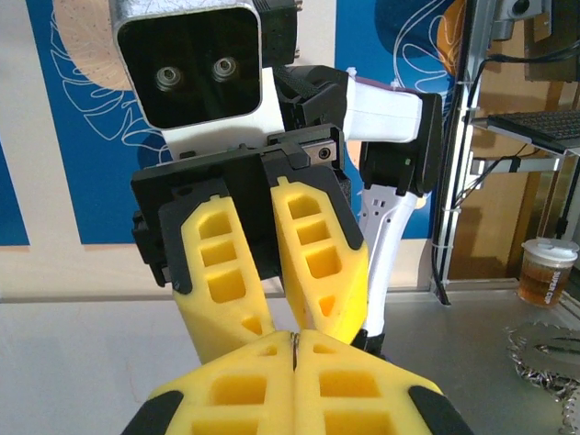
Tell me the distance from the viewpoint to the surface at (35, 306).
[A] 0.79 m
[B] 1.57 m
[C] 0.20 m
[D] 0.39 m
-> A
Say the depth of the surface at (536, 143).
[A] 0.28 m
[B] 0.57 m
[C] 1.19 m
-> B
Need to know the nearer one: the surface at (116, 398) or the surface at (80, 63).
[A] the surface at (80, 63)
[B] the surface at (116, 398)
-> B
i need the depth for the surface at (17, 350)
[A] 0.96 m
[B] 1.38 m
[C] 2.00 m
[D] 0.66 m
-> D
